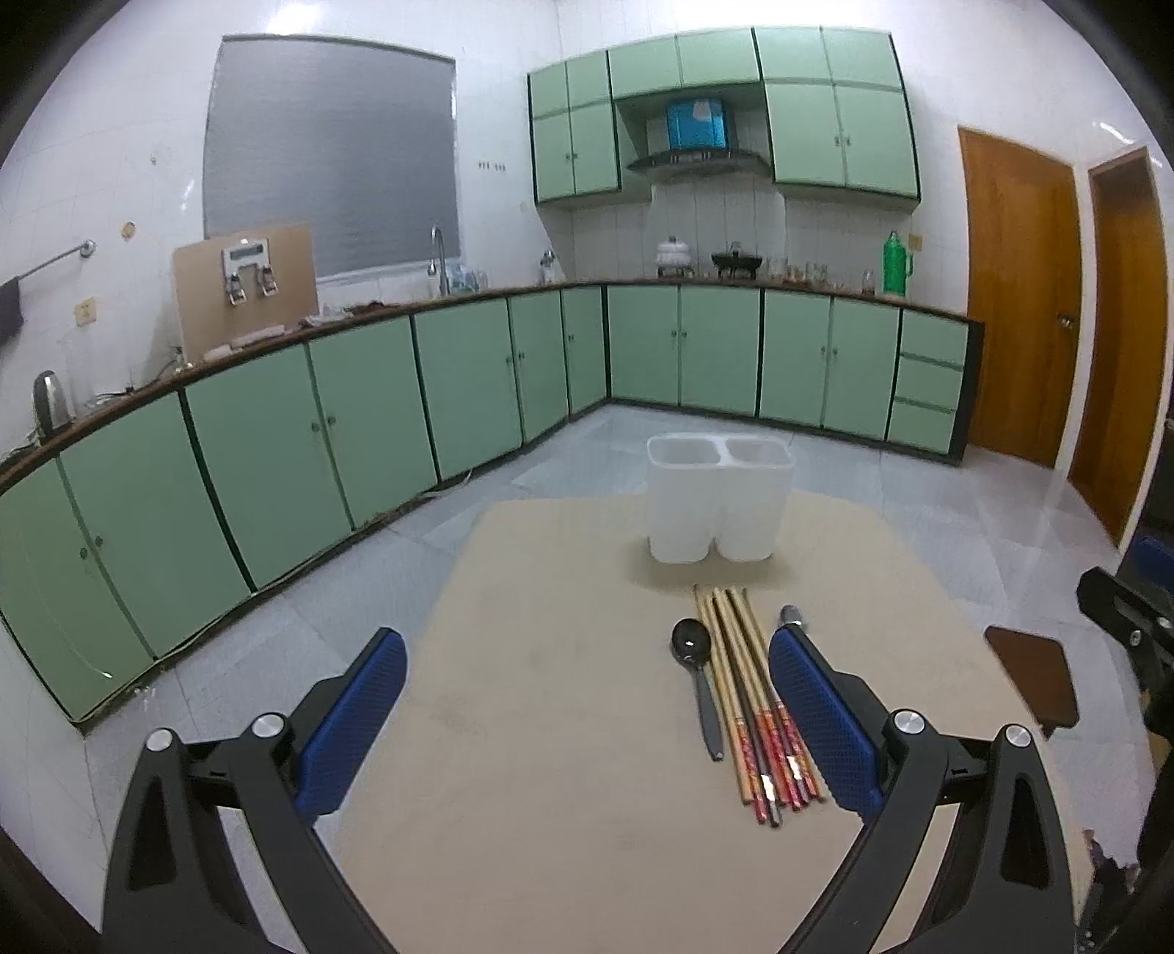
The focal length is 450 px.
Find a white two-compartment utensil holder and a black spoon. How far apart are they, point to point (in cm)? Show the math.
White two-compartment utensil holder: pixel (720, 507), depth: about 44.1 cm
Black spoon: pixel (695, 661), depth: about 35.1 cm
Difference in the image plane: about 13.4 cm
Depth difference = 44.1 - 35.1 = 9.0 cm
Distance = sqrt(difference in the image plane^2 + depth difference^2) = sqrt(13.4^2 + 9.0^2) = 16.1 cm
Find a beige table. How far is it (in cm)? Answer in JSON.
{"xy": [558, 734], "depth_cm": 30.0}
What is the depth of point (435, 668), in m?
0.360
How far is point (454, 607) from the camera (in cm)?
43.3
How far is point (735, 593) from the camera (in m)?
0.424
